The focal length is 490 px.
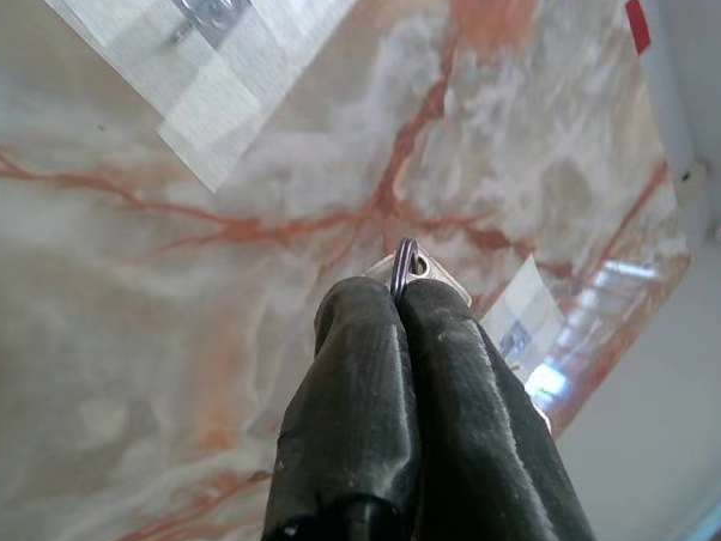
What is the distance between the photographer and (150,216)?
218 millimetres

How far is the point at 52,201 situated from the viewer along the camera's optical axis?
194mm

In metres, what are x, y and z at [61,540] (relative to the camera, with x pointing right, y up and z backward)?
(-0.154, -0.139, -0.249)

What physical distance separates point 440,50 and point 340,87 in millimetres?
71

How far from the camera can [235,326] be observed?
10.40 inches

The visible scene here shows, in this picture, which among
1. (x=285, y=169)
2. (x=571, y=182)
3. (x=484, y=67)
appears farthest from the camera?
(x=571, y=182)

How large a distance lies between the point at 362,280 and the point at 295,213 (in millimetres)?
176

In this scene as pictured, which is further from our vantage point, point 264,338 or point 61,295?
point 264,338

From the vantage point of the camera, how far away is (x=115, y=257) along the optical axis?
0.709 ft

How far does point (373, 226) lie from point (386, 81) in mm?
83

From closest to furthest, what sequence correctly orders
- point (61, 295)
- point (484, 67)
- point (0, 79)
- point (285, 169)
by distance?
point (0, 79), point (61, 295), point (285, 169), point (484, 67)

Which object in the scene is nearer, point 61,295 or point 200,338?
point 61,295

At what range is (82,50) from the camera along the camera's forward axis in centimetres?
18.3

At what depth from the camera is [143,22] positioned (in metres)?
0.191

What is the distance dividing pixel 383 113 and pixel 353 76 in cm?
2.8

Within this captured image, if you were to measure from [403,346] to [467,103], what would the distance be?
0.271m

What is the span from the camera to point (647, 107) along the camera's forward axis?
17.08 inches

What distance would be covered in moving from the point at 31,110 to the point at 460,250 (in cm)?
26.6

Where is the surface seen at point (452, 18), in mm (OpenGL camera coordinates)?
(52, 144, -277)

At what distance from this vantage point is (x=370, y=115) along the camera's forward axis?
0.267 m

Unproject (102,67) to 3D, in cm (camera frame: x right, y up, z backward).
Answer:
(-10.1, 8.0, -18.9)

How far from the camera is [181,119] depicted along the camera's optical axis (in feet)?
0.695

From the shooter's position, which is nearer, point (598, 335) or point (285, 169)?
point (285, 169)
